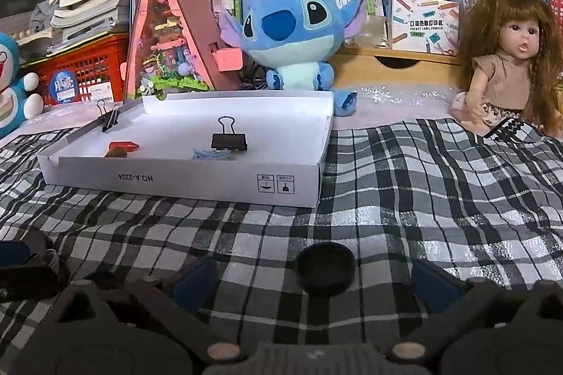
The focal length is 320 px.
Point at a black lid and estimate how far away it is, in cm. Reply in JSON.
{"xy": [324, 269], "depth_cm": 17.0}
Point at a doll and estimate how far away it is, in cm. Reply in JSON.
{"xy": [511, 46], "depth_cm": 35.3}
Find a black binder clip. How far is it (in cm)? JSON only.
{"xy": [235, 142], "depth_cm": 29.7}
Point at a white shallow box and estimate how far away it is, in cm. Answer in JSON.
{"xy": [287, 128], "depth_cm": 36.4}
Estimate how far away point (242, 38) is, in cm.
41.9
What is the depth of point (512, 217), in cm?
21.8
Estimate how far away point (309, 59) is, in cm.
40.6
